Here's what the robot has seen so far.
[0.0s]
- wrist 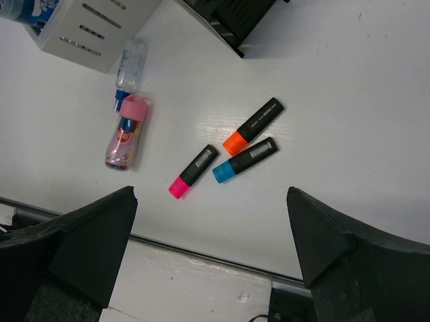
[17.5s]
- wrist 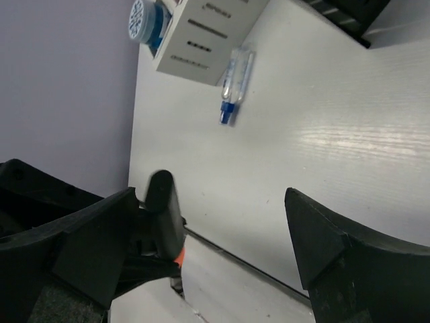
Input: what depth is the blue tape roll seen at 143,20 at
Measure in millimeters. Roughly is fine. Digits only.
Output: 386
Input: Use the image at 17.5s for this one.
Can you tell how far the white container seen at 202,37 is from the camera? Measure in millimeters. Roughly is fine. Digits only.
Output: 417
